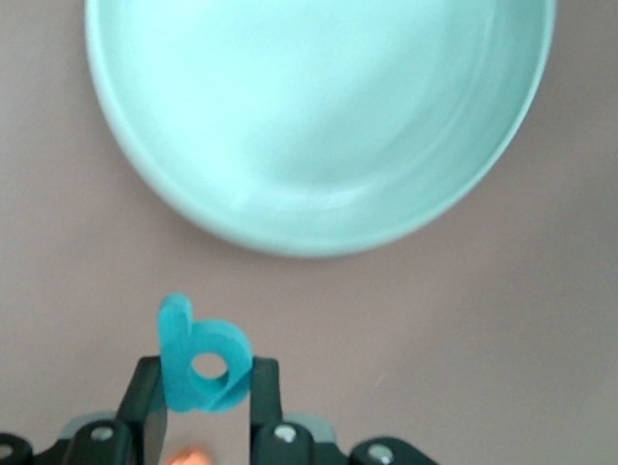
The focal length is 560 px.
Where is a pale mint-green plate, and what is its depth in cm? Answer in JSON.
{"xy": [319, 12], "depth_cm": 24.9}
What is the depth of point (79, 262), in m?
0.270
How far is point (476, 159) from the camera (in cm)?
26.2
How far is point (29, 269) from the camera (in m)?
0.268
